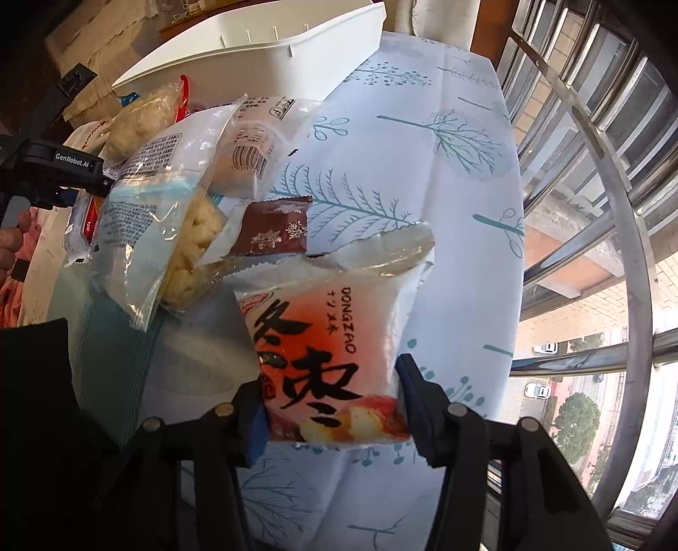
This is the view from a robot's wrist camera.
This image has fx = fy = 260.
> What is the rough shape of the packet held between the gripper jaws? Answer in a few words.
Roughly rectangular and puffy
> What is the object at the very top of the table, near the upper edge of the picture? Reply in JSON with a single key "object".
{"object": "white plastic bin"}
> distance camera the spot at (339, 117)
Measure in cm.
19.6 cm.
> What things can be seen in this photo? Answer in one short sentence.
There are several food packets, a white plastic bin, a patterned tablecloth, black grippers, a hand and a window with metal bars.
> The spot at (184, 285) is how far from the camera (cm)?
13.2 cm.
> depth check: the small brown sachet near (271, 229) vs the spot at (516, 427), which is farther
The small brown sachet near (271, 229).
